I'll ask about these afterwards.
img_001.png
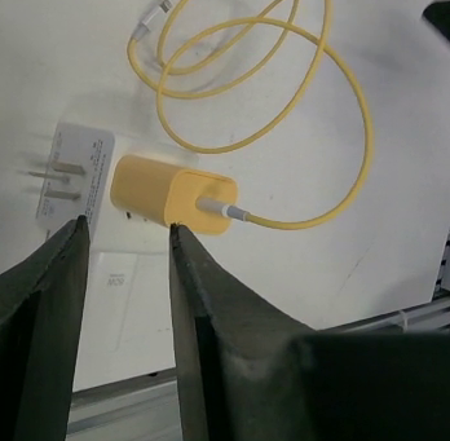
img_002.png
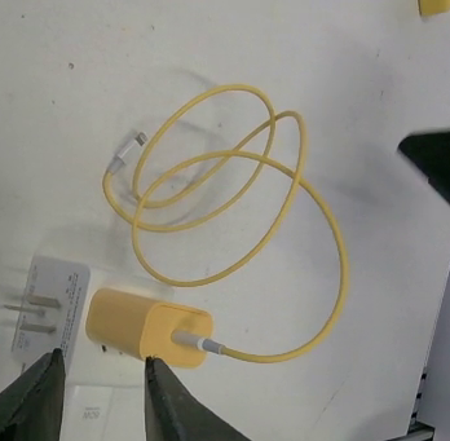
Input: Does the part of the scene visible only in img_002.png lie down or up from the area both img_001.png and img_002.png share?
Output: up
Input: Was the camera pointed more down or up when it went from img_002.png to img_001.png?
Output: down
